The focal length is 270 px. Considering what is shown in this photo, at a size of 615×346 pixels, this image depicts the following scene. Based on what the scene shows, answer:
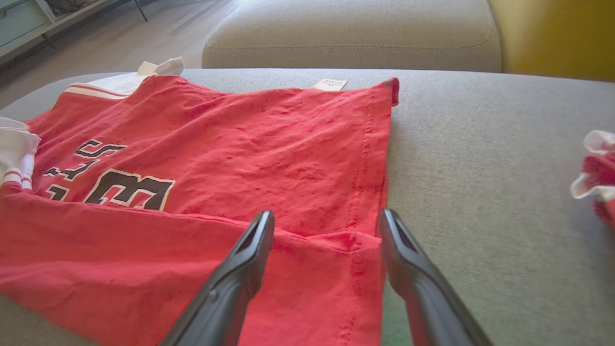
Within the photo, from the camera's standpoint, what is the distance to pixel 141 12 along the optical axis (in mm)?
1964

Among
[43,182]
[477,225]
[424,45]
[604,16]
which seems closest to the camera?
[477,225]

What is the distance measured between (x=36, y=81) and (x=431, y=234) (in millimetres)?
2214

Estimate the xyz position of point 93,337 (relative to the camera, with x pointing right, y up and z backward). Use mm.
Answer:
(-112, -86, -139)

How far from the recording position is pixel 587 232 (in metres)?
0.136

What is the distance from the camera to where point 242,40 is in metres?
0.530

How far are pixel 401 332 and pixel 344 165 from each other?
10.0cm

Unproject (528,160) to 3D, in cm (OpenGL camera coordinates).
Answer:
(15.3, 0.9, -17.4)

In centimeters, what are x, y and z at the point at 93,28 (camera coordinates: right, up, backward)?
(-162.5, 109.8, -202.8)

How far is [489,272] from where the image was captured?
0.134m

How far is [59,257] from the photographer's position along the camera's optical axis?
0.565 feet

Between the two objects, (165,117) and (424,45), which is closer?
(165,117)

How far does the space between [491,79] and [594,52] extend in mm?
210

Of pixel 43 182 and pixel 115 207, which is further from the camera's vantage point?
pixel 43 182

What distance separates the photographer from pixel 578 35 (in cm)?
31.1

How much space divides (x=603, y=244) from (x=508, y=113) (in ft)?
0.391

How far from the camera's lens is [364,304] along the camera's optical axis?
0.394 feet

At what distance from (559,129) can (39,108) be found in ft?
2.021

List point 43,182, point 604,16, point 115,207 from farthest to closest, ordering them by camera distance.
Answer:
point 604,16 → point 43,182 → point 115,207

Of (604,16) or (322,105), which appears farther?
(604,16)

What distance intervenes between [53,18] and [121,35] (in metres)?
0.390

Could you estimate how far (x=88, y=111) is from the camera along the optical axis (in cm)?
30.0

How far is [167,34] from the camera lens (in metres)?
1.656
